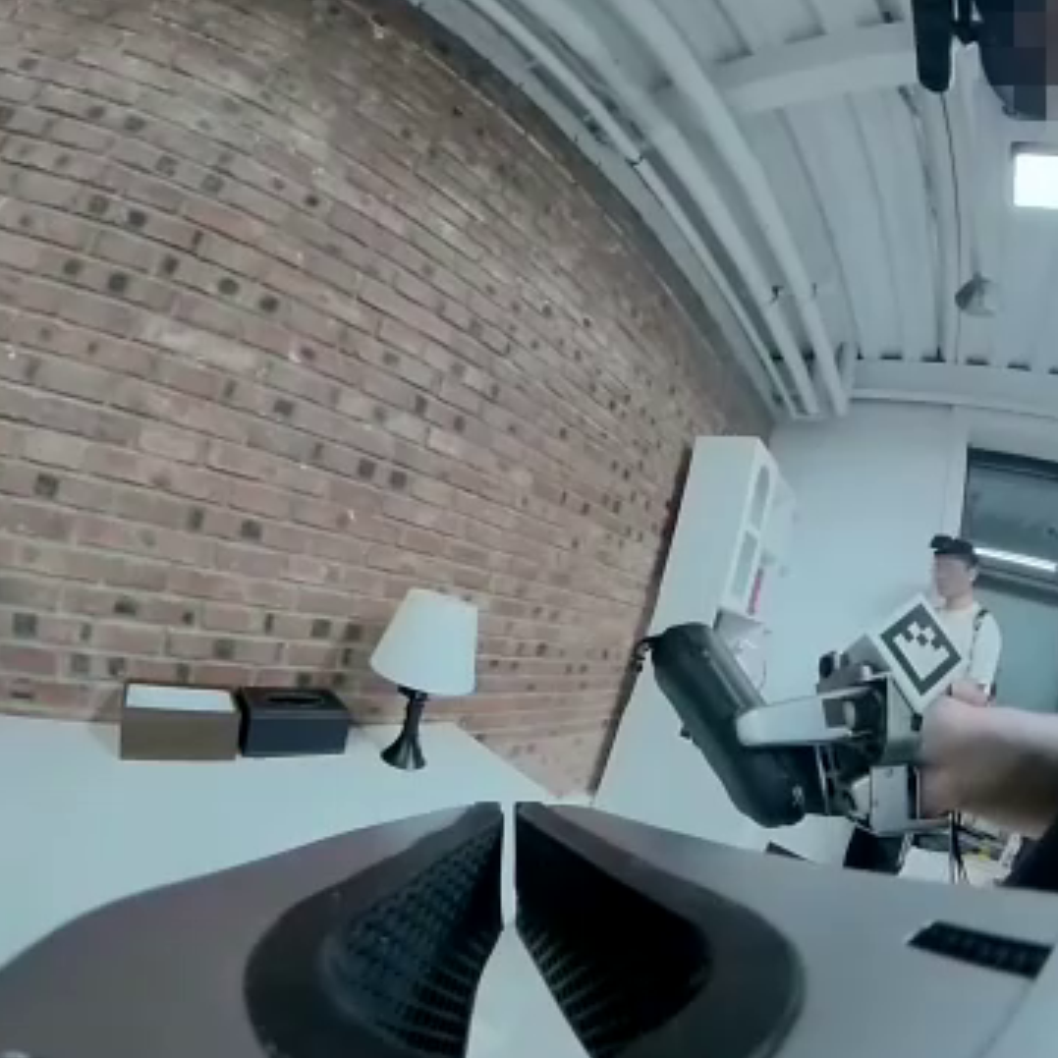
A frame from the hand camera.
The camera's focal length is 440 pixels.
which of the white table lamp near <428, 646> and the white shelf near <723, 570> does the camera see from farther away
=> The white shelf
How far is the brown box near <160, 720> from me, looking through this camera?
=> 61.0cm
